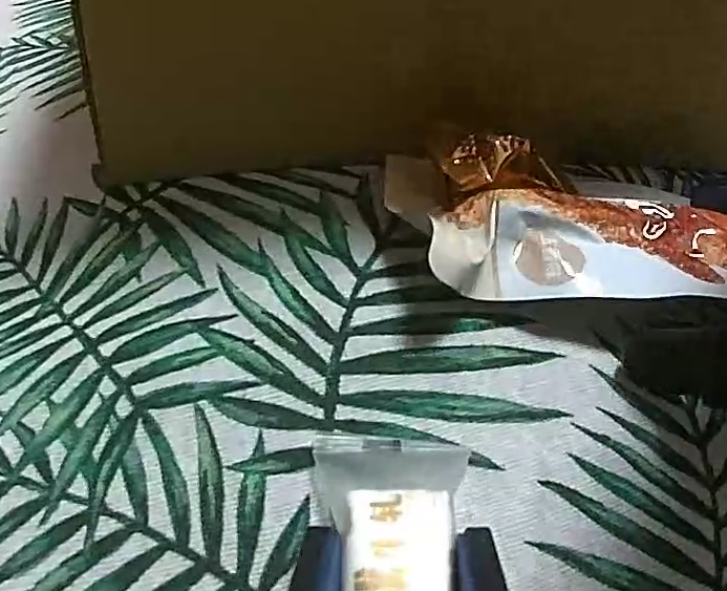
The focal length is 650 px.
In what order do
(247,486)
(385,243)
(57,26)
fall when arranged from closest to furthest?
(247,486) → (385,243) → (57,26)

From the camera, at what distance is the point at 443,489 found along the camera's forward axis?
5.31 inches

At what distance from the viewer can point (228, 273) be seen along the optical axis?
172 millimetres

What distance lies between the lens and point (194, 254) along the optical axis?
6.90 inches

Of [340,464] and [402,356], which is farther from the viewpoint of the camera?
[402,356]

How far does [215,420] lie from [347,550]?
46mm

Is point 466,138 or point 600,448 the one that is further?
point 466,138

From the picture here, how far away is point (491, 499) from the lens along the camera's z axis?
0.447 ft

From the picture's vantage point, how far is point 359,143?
200 millimetres

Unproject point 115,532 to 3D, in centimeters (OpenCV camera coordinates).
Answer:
(-5.3, 4.8, 12.3)

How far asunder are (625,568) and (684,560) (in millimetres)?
17

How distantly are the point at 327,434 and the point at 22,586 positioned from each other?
0.252ft

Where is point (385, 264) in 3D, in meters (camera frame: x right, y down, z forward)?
(0.006, -0.009, 0.180)

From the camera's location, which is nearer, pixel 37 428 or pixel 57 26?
pixel 37 428

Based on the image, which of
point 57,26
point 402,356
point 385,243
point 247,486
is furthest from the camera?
point 57,26

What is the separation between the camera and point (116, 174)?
0.189 metres

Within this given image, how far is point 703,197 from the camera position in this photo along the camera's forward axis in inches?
7.72

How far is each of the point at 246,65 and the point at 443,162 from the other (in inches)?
2.41

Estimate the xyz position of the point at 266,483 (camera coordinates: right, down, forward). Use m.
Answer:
(-0.021, 0.040, 0.134)

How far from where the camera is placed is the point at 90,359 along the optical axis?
5.89 inches

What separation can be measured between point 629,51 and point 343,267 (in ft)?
0.375

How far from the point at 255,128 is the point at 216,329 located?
65mm

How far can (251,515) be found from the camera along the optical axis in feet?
0.423
